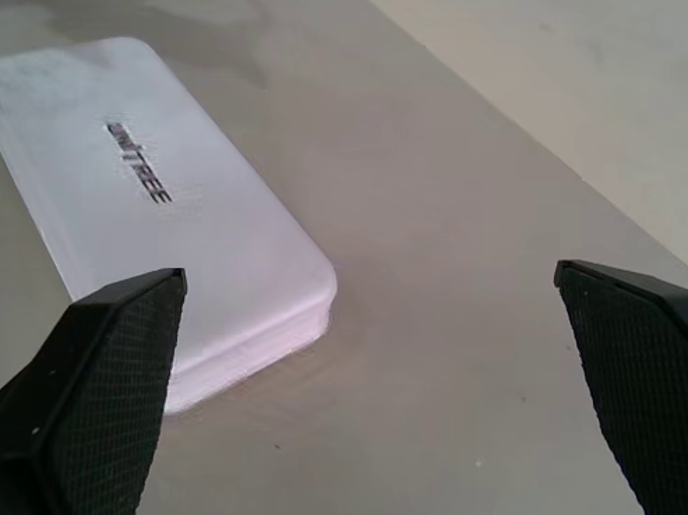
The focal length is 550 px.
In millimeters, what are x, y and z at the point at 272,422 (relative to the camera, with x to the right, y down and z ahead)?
(-25, 58, 196)

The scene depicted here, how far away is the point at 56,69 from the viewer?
258mm

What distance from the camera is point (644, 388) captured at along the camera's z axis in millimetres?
77

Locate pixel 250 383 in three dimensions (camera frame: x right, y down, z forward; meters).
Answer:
(-0.035, 0.046, 0.205)

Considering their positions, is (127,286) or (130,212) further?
(130,212)

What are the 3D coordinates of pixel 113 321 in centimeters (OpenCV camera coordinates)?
(-3.0, 0.8, 7.2)

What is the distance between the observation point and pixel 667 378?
72 millimetres

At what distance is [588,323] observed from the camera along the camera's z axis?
93mm

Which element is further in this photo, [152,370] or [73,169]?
[73,169]

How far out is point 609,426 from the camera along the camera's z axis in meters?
0.087

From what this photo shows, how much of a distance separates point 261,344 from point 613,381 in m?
0.131

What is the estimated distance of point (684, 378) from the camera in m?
0.069

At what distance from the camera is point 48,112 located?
238 millimetres

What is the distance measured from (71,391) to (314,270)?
15.0 centimetres

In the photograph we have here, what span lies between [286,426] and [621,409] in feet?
0.441

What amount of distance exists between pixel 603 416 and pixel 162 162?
7.64 inches

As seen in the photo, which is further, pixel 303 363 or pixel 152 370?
pixel 303 363

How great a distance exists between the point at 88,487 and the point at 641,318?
0.074m

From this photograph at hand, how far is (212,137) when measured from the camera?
244 mm

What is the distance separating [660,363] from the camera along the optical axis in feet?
0.241

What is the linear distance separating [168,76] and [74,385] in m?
0.237
